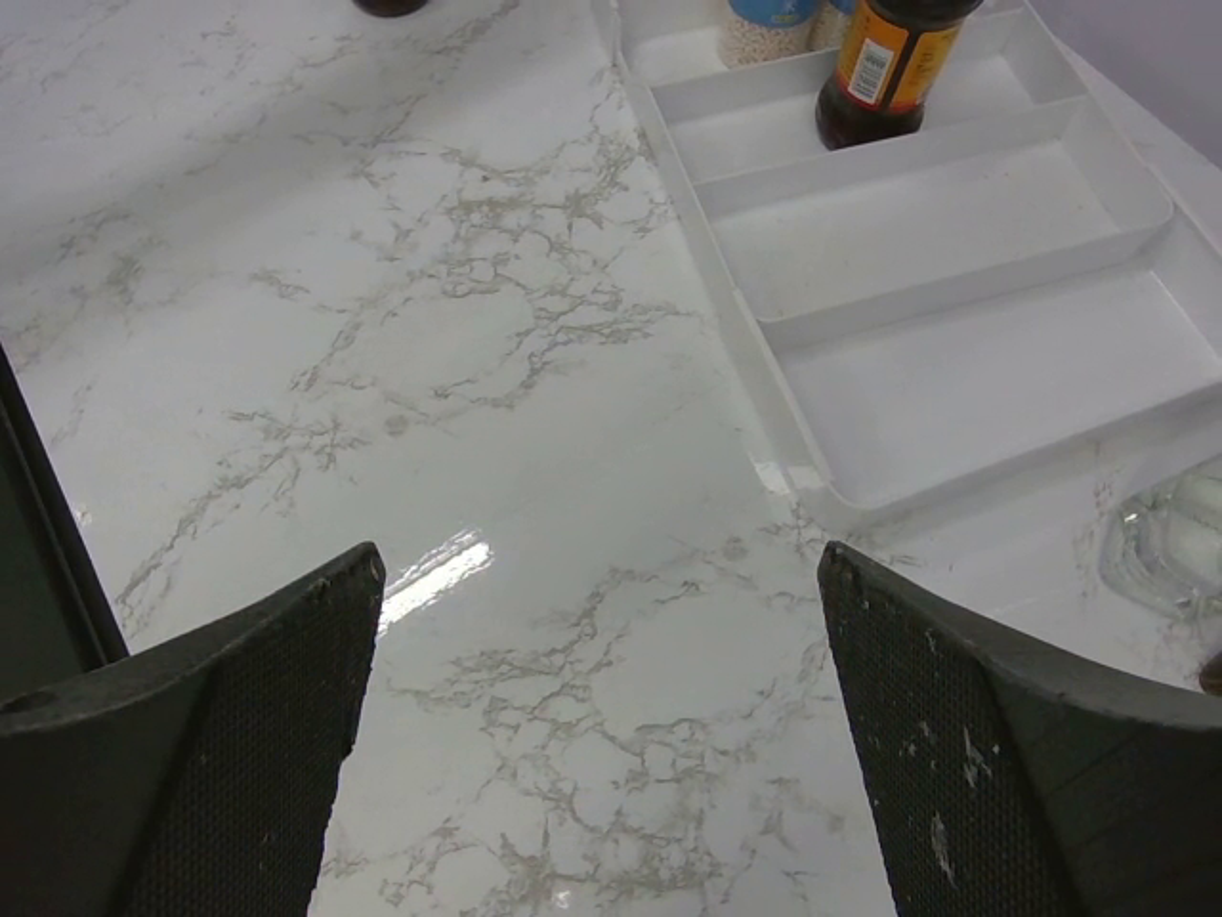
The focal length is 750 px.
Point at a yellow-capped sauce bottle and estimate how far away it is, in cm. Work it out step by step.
Position in the image: (898, 46)
Endpoints: (845, 44), (930, 86)
Apparent span = sqrt((930 - 845)^2 + (86 - 44)^2) = 95 px
Physical span: about 5.4 cm
Depth = focal length * physical span / apparent span = 750 * 5.4 / 95 = 42.6 cm
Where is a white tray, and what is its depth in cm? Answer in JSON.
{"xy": [957, 300], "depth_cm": 42.9}
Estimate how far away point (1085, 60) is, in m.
0.53
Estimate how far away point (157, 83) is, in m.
0.51
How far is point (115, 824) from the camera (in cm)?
7.0
